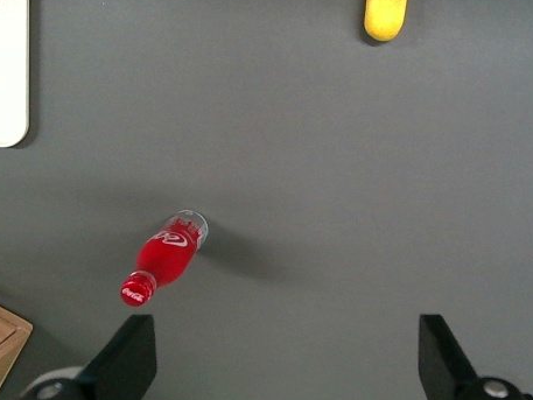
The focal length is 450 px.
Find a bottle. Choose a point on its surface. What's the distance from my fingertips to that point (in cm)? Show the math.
Where the fingertips would meet: pixel (281, 324), depth ≈ 15.5 cm
Bottle: pixel (166, 255), depth ≈ 47.6 cm
Ahead = object depth - fingertip depth = 47.6 - 15.5 = 32.1 cm
Right of the fingertips ≈ -14.3 cm
Down from the fingertips ≈ 3.8 cm
Total distance = √(ahead² + right² + down²) = √(32.1² + (-14.3)² + 3.8²) = 35.3 cm
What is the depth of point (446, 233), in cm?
61.0
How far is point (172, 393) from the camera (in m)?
0.654
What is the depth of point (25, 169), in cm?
58.7
